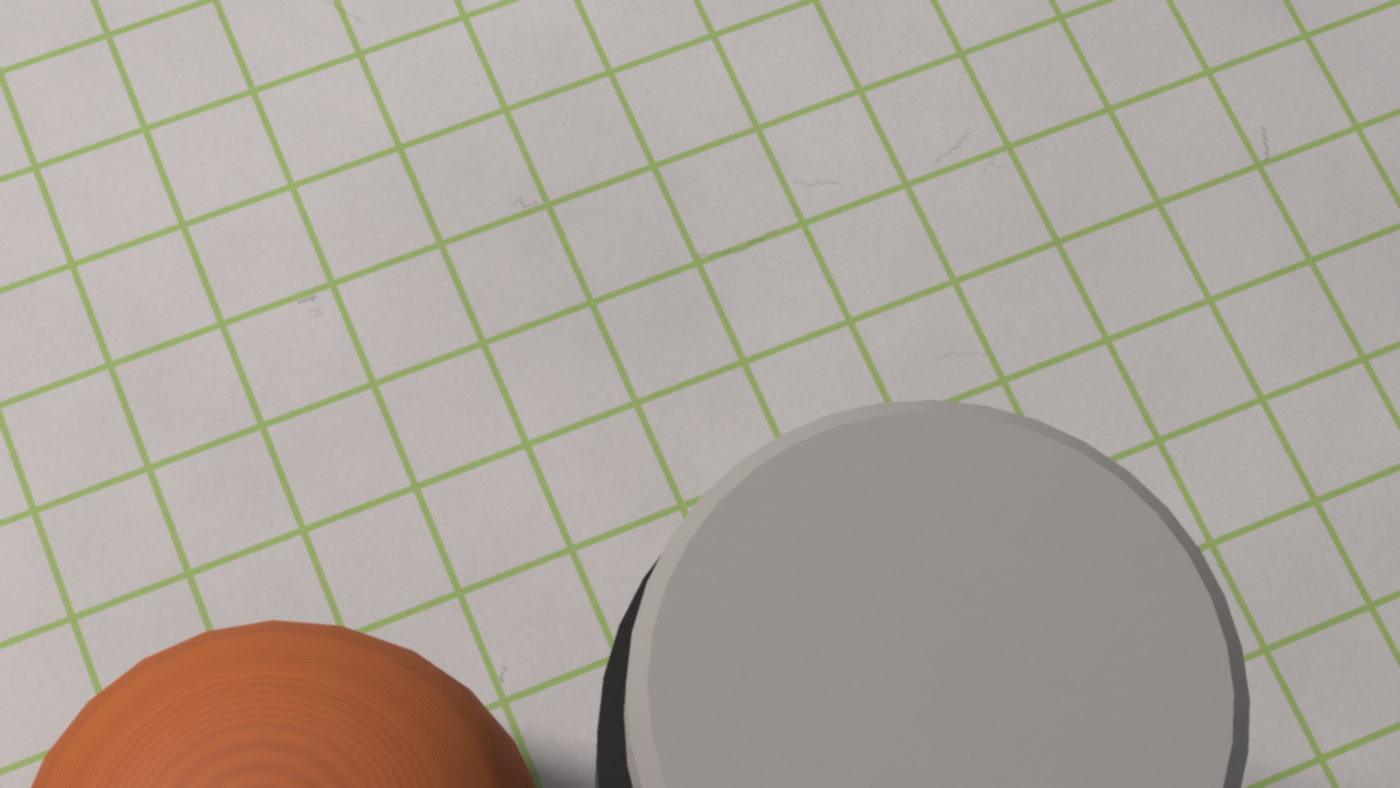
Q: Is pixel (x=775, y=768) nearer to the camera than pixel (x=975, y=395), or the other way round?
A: pixel (x=775, y=768)
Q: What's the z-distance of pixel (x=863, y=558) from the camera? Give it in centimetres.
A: around 26.9 cm
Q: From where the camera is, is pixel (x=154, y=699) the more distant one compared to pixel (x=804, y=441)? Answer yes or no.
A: yes
